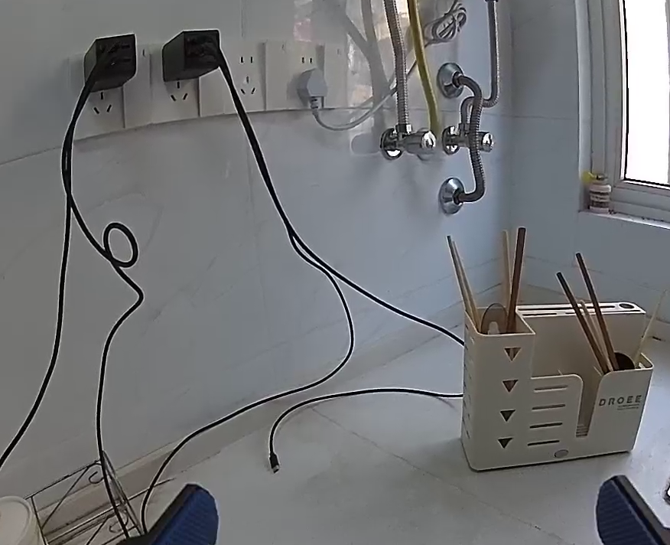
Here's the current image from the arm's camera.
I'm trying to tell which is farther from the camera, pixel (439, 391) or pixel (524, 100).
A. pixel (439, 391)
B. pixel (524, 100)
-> B. pixel (524, 100)
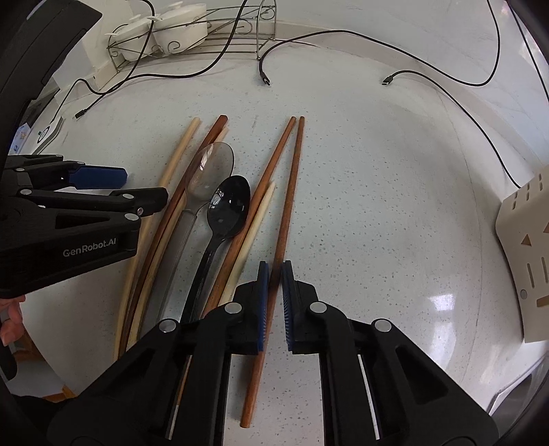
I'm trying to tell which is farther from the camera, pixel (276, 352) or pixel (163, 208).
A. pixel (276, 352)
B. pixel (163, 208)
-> B. pixel (163, 208)
